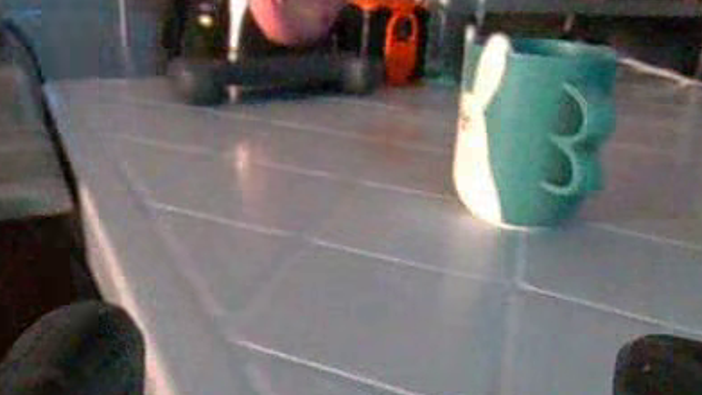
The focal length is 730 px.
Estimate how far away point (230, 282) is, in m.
0.32
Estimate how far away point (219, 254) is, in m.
0.35
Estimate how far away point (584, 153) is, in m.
0.36
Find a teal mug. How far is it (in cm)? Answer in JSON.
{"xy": [537, 115], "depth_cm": 35.5}
